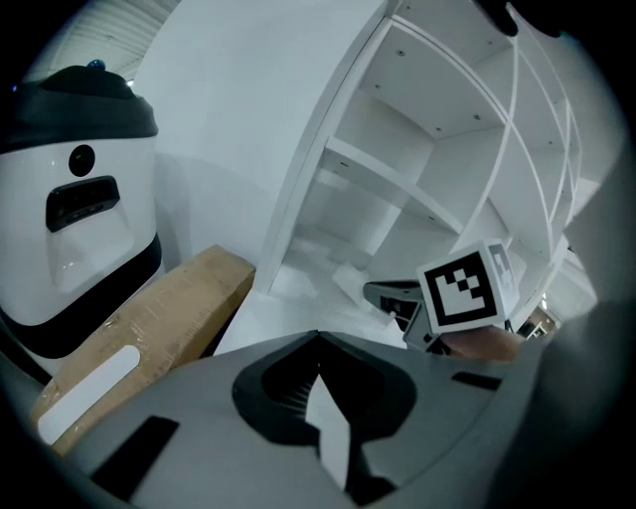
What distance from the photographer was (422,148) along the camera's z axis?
0.33 metres

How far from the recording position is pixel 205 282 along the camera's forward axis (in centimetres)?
30.5

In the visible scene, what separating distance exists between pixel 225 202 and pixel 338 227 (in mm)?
379

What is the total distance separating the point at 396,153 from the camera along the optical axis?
34.1 centimetres

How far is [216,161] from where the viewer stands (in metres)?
0.38

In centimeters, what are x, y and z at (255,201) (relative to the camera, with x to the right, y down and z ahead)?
(-19.0, -16.9, 42.9)

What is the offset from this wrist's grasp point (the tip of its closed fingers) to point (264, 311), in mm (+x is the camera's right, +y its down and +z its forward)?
(-90, 34, 110)

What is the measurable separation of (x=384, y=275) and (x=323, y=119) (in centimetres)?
35.4

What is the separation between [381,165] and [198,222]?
0.60 metres

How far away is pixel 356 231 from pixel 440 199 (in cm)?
25.5

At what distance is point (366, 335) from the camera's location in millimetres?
263

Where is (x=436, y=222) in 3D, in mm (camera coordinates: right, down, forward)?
(222, -63, 234)

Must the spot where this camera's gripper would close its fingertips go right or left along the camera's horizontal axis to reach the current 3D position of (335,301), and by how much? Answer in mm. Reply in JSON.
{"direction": "right", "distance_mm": 29}

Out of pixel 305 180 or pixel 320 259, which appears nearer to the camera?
pixel 305 180

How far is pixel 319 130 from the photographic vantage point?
0.14 meters

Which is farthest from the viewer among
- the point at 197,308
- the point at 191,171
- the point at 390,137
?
the point at 191,171

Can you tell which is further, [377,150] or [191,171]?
[191,171]

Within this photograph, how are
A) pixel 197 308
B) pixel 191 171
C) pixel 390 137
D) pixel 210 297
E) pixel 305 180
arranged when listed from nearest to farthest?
pixel 305 180 < pixel 197 308 < pixel 210 297 < pixel 390 137 < pixel 191 171

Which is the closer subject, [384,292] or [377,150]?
[384,292]

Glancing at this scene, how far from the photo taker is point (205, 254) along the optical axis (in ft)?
1.23

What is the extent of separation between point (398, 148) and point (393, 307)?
16.47 inches

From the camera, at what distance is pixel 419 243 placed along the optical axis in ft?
0.94

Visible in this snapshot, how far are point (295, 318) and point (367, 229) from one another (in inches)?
13.93

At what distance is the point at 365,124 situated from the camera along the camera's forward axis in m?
0.31

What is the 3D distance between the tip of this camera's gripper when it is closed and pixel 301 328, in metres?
0.13

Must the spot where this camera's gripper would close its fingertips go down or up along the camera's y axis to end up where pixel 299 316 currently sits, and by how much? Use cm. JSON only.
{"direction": "down", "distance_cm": 4.8}

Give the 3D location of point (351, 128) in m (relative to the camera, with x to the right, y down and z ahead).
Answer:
(0.088, -0.334, 0.319)
